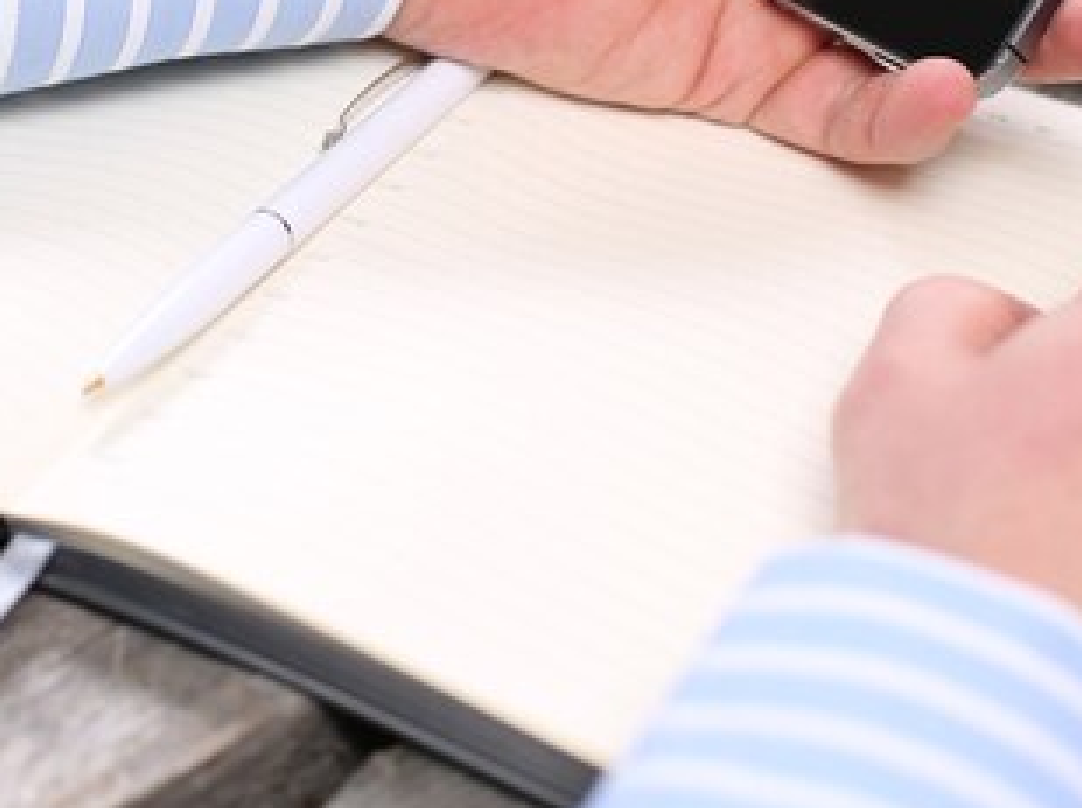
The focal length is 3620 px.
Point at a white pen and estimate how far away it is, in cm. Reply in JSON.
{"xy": [288, 218], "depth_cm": 57.5}
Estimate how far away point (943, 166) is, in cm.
61.6
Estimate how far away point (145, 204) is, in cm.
58.9
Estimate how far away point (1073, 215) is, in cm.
60.4
